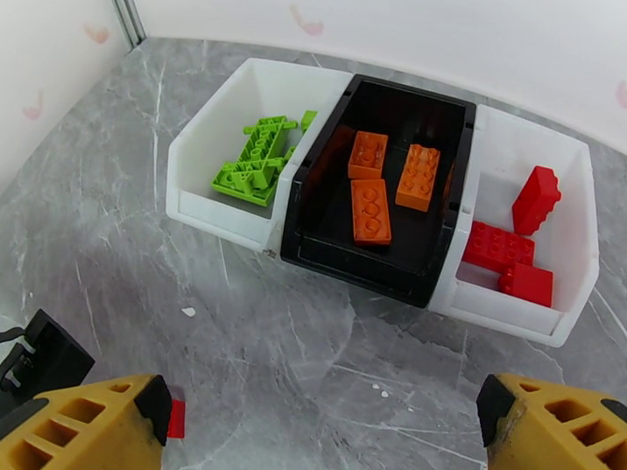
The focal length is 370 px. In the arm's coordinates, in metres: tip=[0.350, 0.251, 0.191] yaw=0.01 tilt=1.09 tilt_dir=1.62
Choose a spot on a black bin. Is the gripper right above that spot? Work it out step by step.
Black bin: pixel (356, 270)
Going straight down, the gripper lands at: (340, 426)
Gap right in the image ~ 0.015 m
Gap up in the image ~ 0.112 m
Image right, in the arm's axes = (cos(yaw), sin(yaw)) = (cos(0.01), sin(0.01)) = (1.000, 0.010)
Image up, in the arm's axes = (-sin(yaw), cos(yaw)) = (-0.010, 1.000)
Move = gap right * image right + gap up * image up = 0.015 * (1.000, 0.010) + 0.112 * (-0.010, 1.000) = (0.014, 0.112) m
Goal = tip + move = (0.350, 0.251) + (0.014, 0.112) = (0.364, 0.363) m
Distance to move = sqrt(0.014**2 + 0.112**2) = 0.113 m
Lined up (within 0.02 m)? 0.113 >= 0.02, so no
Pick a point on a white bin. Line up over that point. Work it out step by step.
White bin: pixel (216, 204)
Going straight down, the gripper lands at: (340, 426)
Gap right in the image ~ -0.099 m
Gap up in the image ~ 0.171 m
Image right, in the arm's axes = (cos(yaw), sin(yaw)) = (cos(0.01), sin(0.01)) = (1.000, 0.010)
Image up, in the arm's axes = (-sin(yaw), cos(yaw)) = (-0.010, 1.000)
Move = gap right * image right + gap up * image up = -0.099 * (1.000, 0.010) + 0.171 * (-0.010, 1.000) = (-0.101, 0.170) m
Goal = tip + move = (0.350, 0.251) + (-0.101, 0.170) = (0.249, 0.421) m
Distance to move = sqrt((-0.101)**2 + 0.170**2) = 0.198 m
Lined up before moving (within 0.02 m)? 0.198 >= 0.02, so no
